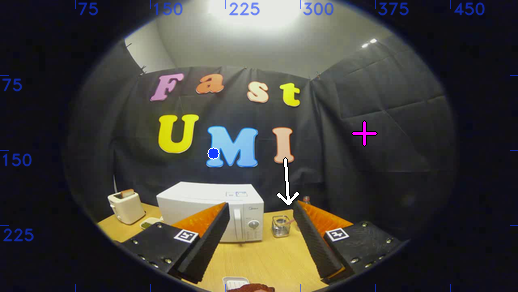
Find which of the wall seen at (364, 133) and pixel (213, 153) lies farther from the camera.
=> pixel (213, 153)
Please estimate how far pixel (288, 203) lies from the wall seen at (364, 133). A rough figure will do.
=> 72 cm
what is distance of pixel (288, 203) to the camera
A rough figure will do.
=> 86 cm
